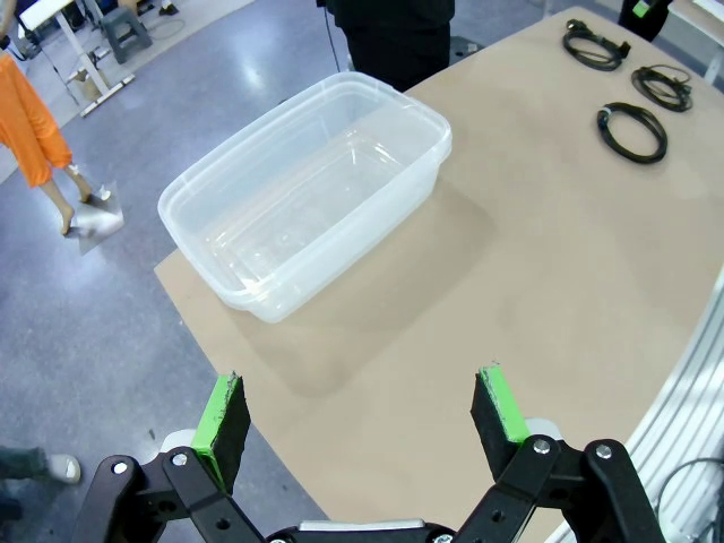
I want the one farther from the camera, the spot at (382,103) or the spot at (223,91). -> The spot at (223,91)
What distance is the spot at (16,182) from the camera at? -> Approximately 2.19 m
Measure how much further back the spot at (137,66) is relative to the spot at (178,152). -> Approximately 0.57 m
what is distance of the spot at (662,295) to the camera -> Approximately 0.45 m
